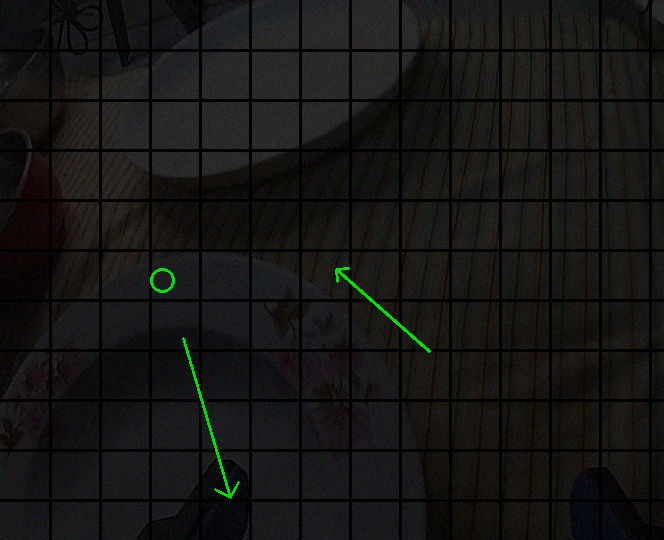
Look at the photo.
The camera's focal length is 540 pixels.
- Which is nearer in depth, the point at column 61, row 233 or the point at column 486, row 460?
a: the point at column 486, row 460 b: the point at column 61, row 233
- a
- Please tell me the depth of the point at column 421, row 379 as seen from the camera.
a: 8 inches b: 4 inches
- a
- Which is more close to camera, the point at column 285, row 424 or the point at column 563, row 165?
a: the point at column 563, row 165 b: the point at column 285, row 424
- b
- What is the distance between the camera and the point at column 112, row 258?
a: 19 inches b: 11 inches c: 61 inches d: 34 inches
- b
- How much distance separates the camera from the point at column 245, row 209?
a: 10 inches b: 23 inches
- a
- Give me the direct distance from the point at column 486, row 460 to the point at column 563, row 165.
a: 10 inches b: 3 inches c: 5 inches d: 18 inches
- c
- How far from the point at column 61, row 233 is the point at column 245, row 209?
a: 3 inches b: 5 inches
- b
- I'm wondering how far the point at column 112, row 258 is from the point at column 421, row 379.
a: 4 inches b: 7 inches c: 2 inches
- b
